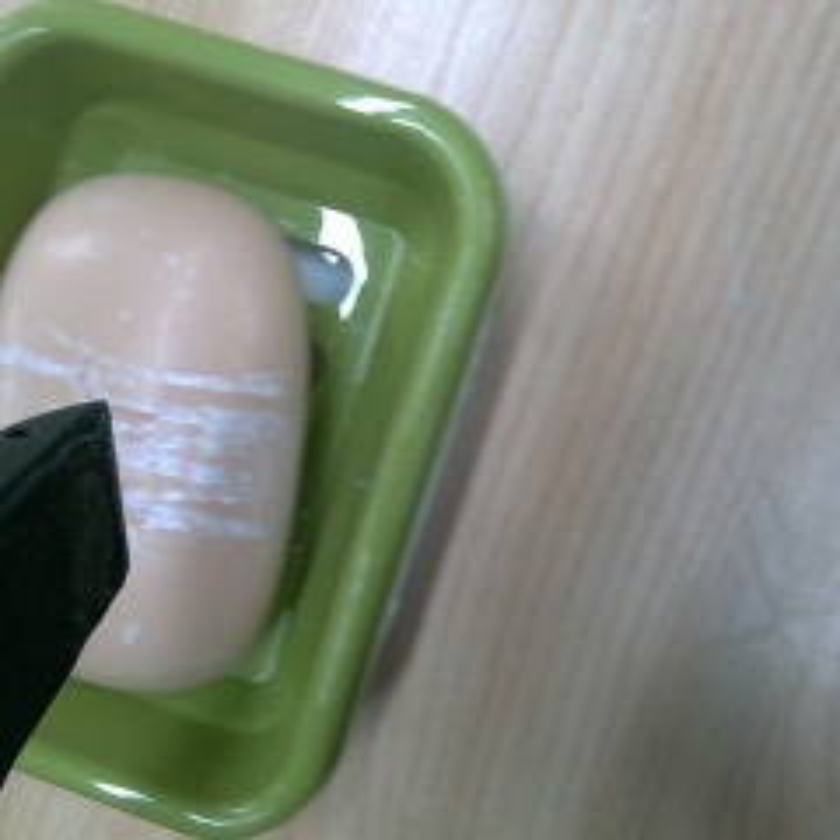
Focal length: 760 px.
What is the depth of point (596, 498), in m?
0.149
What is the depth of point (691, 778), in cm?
15.4
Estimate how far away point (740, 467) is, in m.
0.145
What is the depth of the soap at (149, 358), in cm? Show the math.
Actual size: about 8.4 cm
Edges: (103, 683), (175, 180)
Apparent size = sqrt((175 - 103)^2 + (683 - 180)^2) = 508 px
Distance from the camera = focal length * actual size / apparent size = 760 * 8.4 / 508 = 12.6 cm
